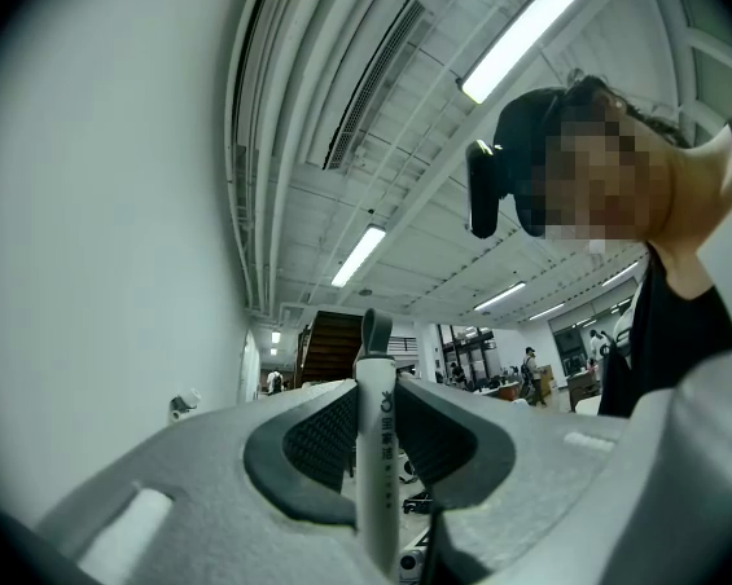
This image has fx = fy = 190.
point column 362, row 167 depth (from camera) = 5 feet
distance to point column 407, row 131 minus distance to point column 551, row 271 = -6 feet
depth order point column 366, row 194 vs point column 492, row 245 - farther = point column 492, row 245
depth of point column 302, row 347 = 16 feet
